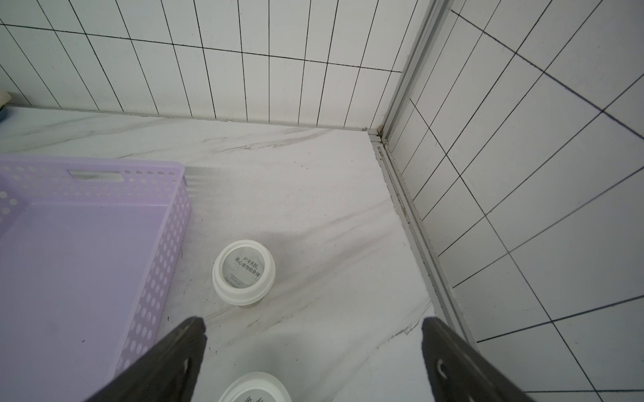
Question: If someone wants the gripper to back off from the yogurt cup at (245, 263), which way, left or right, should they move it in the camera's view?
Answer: Right.

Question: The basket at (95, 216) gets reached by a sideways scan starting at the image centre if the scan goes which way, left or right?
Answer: Left.

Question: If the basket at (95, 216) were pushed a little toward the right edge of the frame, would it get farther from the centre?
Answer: No.

